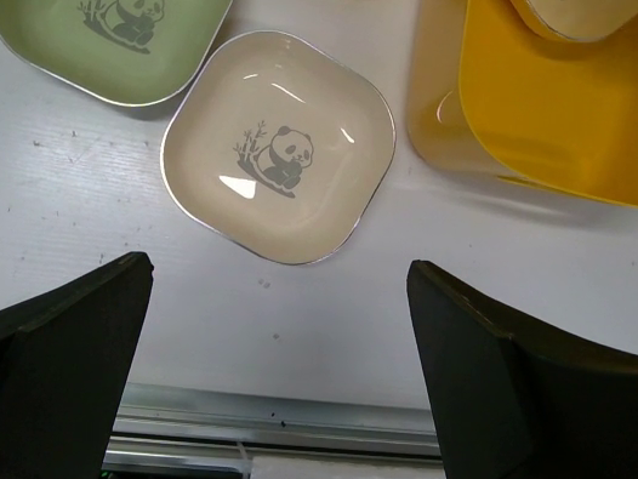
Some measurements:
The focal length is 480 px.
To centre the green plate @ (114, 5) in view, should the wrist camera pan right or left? left
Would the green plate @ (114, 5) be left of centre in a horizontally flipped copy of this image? no
